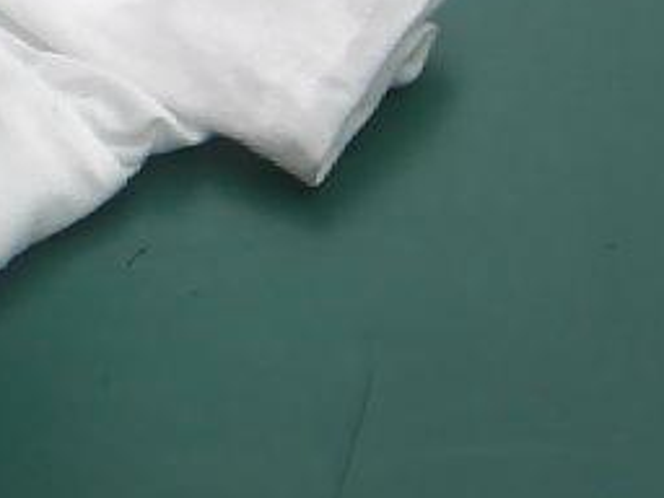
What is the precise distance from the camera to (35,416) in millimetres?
266

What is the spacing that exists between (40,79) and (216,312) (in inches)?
2.97

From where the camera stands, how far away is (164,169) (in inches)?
11.96

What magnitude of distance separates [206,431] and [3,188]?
0.251 ft

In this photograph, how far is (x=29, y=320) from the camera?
28.0cm

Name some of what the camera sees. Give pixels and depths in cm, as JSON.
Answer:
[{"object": "short sleeve", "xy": [346, 32], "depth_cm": 30.0}]

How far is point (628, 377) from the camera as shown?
27.3cm

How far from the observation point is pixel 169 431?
265 millimetres

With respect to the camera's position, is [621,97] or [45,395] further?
[621,97]

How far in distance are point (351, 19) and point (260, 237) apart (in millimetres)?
55

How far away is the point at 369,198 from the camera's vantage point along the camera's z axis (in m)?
0.299

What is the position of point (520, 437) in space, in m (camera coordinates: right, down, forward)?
(0.037, 0.038, 0.265)

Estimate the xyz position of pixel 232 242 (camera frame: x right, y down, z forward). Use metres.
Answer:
(-0.023, -0.002, 0.292)

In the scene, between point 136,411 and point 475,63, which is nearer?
point 136,411

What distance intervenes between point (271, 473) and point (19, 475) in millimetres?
52

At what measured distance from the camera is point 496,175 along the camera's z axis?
11.94 inches

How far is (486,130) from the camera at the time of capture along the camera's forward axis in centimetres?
31.1
